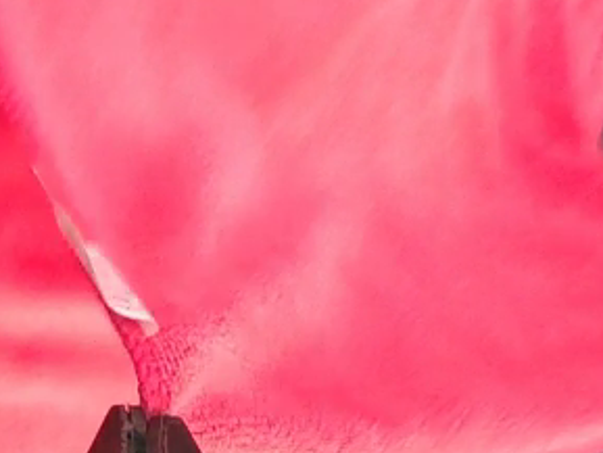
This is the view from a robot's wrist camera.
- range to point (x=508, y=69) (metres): 0.349
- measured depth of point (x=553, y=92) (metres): 0.364
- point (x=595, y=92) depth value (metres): 0.385
